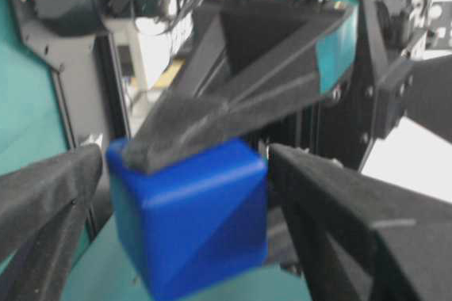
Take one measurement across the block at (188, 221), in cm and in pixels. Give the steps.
Physical size ≈ 4.7 cm
Edges: (116, 222), (265, 221)
Size in pixels = √((265 − 116)² + (222 − 221)²) = 149 px
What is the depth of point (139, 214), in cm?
14.0
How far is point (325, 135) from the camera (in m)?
0.222
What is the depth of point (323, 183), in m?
0.113
